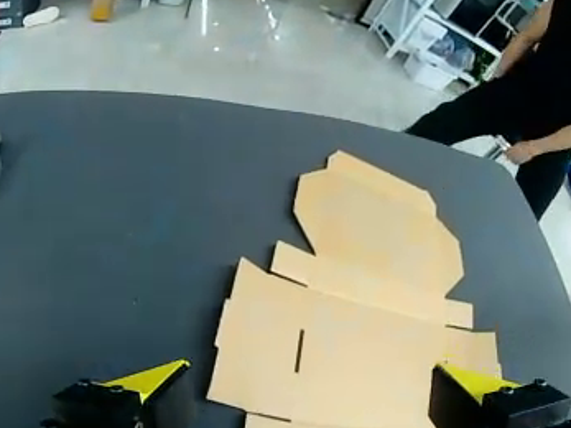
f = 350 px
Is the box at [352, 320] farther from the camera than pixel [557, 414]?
Yep.
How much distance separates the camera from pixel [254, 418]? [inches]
Approx. 10.3 inches.
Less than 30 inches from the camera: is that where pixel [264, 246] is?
Yep.
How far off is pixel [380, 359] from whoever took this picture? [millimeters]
Approx. 335 millimeters.
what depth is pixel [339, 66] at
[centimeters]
Approx. 227.3 centimeters.
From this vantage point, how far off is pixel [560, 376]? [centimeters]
Approx. 42.4 centimeters.
